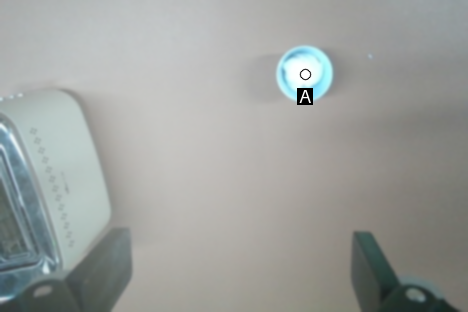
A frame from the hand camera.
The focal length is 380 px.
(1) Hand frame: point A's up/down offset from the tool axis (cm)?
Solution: 8.0 cm up
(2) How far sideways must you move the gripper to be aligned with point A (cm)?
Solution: 6.9 cm to the right
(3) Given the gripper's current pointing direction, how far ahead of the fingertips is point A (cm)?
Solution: 40.0 cm
